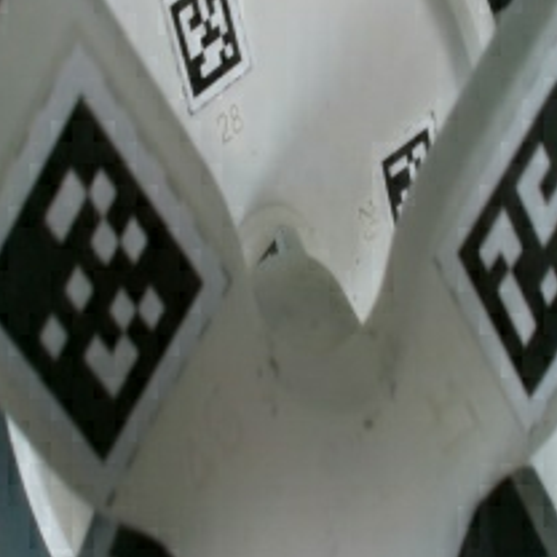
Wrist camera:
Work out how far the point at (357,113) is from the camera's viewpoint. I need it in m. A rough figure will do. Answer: Around 0.17 metres.
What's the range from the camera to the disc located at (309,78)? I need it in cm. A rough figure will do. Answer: It's about 16 centimetres away.
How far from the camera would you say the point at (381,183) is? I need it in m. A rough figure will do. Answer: I'd say 0.17 metres.
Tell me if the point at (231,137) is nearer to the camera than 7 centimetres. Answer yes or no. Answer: no
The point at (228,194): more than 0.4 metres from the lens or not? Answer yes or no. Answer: no
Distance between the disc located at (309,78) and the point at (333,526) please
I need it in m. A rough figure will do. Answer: They're about 0.12 metres apart.
